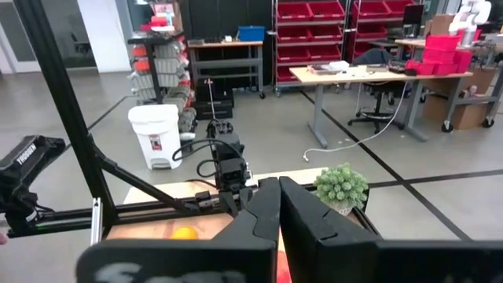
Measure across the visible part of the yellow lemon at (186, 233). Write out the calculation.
Actual size ≈ 6.2 cm
Endpoints: (173, 233), (197, 233)
Apparent size = 197 - 173 = 24 px
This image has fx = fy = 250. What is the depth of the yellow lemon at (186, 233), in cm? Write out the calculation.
Depth = focal length * actual size / apparent size = 250 * 6.2 / 24 = 64.6 cm
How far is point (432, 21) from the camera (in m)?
2.985
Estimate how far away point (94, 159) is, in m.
0.646
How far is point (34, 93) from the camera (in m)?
4.630
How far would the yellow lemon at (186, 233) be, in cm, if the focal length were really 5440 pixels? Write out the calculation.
Depth = focal length * actual size / apparent size = 5440 * 6.2 / 24 = 1405.3 cm
